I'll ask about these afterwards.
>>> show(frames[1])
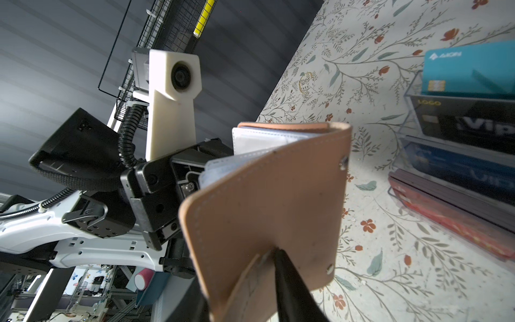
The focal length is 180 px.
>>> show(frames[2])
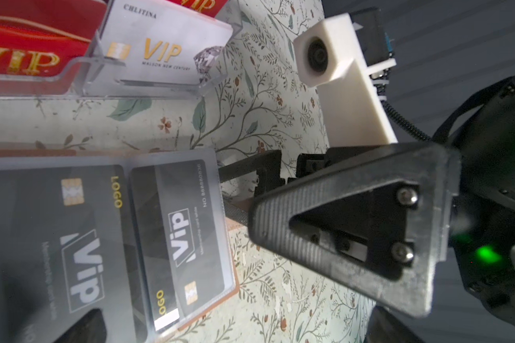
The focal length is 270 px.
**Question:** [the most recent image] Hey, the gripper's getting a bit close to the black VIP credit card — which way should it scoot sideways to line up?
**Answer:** Left

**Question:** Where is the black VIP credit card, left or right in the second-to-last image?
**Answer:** Right

